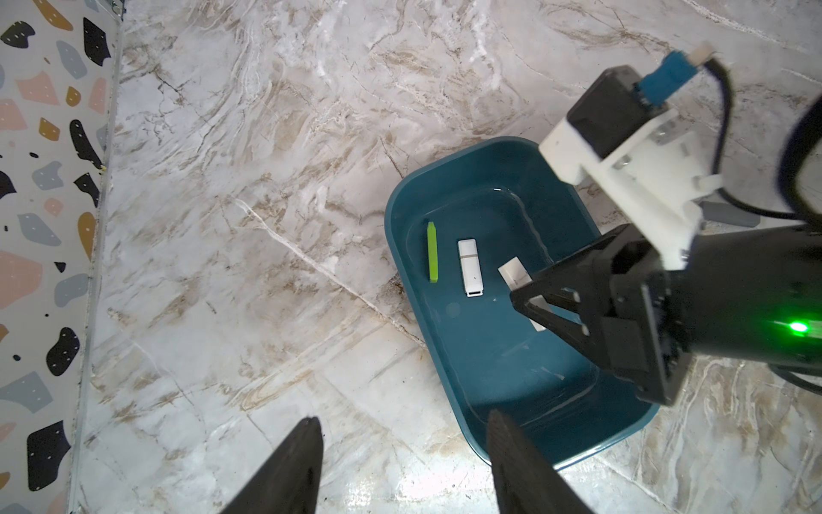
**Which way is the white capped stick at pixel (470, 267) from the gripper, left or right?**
Measured against the claw, the white capped stick at pixel (470, 267) lies right.

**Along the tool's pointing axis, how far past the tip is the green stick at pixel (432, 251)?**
To be level with the green stick at pixel (432, 251), the gripper must still advance 20.0 centimeters.

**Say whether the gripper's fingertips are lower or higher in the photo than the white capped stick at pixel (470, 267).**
The gripper's fingertips are lower in the photo.

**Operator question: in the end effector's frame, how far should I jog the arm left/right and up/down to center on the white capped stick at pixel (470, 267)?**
The in-plane displacement from the gripper axis to the white capped stick at pixel (470, 267) amounts to 6.3 centimeters to the right and 4.6 centimeters down.

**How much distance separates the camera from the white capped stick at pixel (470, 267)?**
Looking through the camera, the white capped stick at pixel (470, 267) is about 29.1 centimeters away.

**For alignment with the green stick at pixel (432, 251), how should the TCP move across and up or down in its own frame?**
The alignment correction needed for the green stick at pixel (432, 251) in gripper coordinates is 2.5 centimeters to the right and 3.2 centimeters down.

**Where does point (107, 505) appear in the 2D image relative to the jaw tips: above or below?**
Point (107, 505) appears below the jaw tips in the 2D image.

